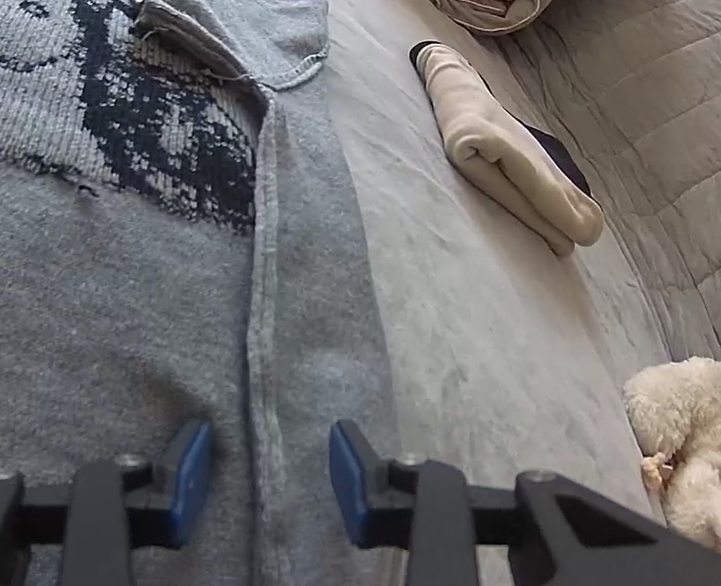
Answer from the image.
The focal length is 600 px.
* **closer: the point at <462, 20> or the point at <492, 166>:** point at <492, 166>
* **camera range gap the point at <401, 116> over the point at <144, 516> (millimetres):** 364
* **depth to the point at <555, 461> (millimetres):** 329
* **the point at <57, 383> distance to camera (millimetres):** 132
